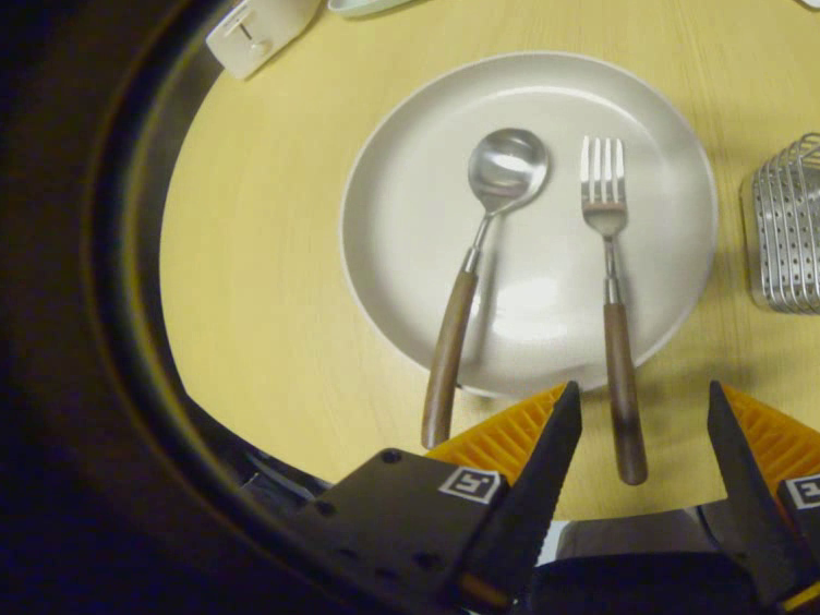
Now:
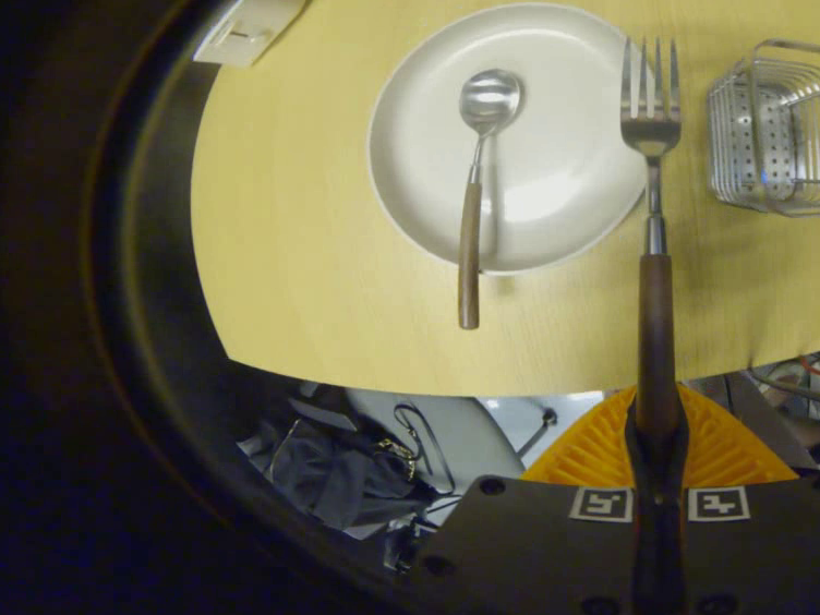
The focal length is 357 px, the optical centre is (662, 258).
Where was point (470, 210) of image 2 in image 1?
[457, 307]
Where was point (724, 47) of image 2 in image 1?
[758, 129]
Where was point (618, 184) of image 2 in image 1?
[655, 283]
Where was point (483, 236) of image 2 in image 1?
[468, 340]
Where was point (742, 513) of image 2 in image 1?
on the gripper
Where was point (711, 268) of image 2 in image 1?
[754, 380]
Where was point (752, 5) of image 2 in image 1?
[780, 86]
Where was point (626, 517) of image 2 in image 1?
on the gripper
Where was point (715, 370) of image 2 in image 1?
hidden
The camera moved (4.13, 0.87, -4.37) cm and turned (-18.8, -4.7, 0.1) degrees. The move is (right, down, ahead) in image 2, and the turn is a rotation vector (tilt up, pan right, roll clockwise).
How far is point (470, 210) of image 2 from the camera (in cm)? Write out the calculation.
In image 1: (457, 307)
Lens distortion: too large to triangulate
Estimated depth ≈ 20.1 cm
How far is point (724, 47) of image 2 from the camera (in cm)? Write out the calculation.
In image 1: (758, 129)
Lens distortion: too large to triangulate
Estimated depth ≈ 23.6 cm
